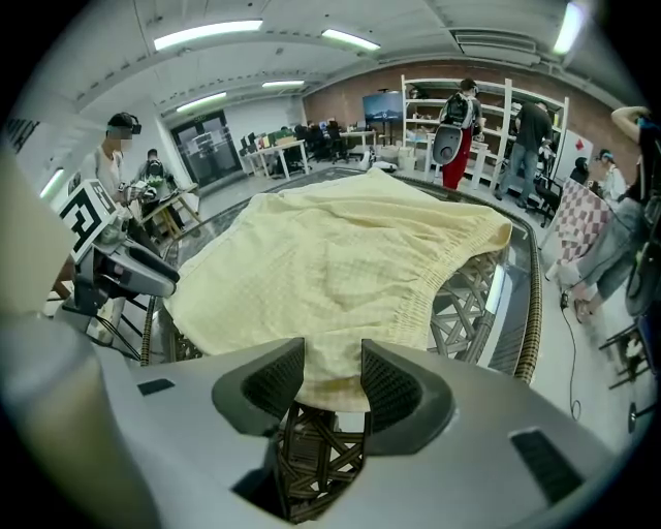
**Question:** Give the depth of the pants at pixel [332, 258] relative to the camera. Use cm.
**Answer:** Around 15.7 cm.

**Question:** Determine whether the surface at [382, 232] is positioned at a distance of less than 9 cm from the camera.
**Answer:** No

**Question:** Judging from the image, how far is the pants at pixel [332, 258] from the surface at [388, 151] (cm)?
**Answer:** Just about 348.8 cm.

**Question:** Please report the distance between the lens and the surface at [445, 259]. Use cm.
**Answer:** Roughly 13.9 cm.

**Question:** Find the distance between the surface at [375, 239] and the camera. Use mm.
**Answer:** Roughly 173 mm.

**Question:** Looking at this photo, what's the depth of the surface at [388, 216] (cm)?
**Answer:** The depth is 19.6 cm.

